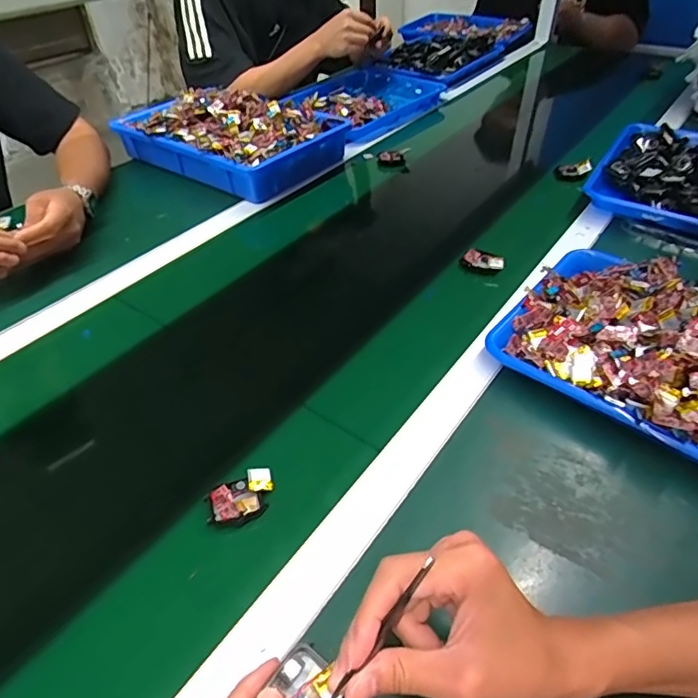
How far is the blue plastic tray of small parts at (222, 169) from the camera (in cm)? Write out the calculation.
Edge pixels: (110, 129), (343, 158)
Actual size ~ 41.3 cm
Size in pixels = sqrt((343 - 110)**2 + (158 - 129)**2) = 235 px
Focal length ~ 530 px
Depth = focal length * actual size / size in pixels = 530 * 41.3 / 235 = 93.1 cm
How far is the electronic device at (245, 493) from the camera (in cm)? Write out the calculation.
Edge pixels: (210, 518), (274, 484)
Actual size ~ 6.0 cm
Size in pixels = sqrt((274 - 210)**2 + (518 - 484)**2) = 72 px
Depth = focal length * actual size / size in pixels = 530 * 6.0 / 72 = 44.2 cm
